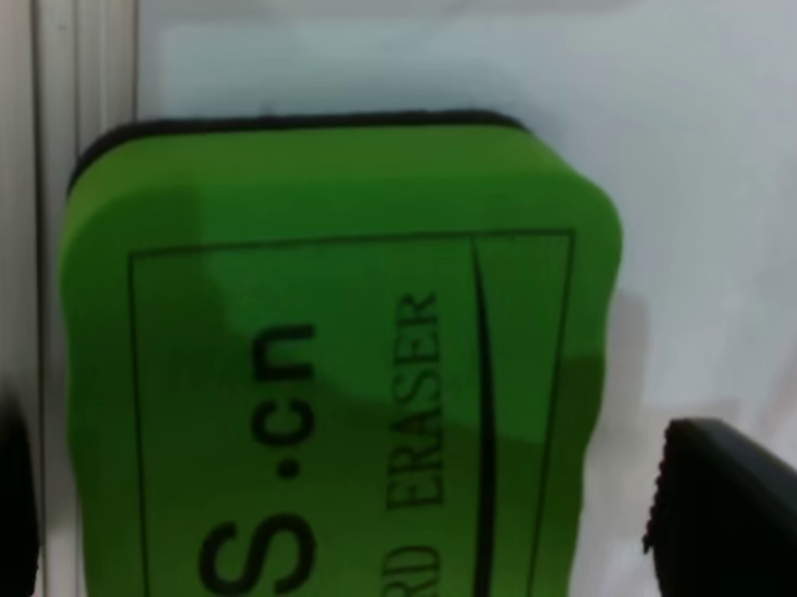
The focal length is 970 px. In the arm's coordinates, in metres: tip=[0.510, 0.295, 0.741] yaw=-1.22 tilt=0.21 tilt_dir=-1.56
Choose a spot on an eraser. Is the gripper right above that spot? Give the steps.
Eraser: at (342, 358)
Going straight down, the gripper lands at: (345, 455)
Gap right in the image ≈ -0.004 m
Gap up in the image ≈ 0.028 m
Image right, in the arm's axes = (cos(yaw), sin(yaw)) = (cos(-1.22), sin(-1.22)) = (0.344, -0.939)
Image up, in the arm's axes = (-sin(yaw), cos(yaw)) = (0.939, 0.344)
Move = gap right · image right + gap up · image up = -0.004 · (0.344, -0.939) + 0.028 · (0.939, 0.344) = (0.025, 0.013) m
Target = tip + move = (0.510, 0.295) + (0.025, 0.013) = (0.535, 0.308) m
Distance to move = √(0.025² + 0.013²) = 0.028 m
Lined up (within 0.02 m)? 0.028 ≥ 0.02, so no
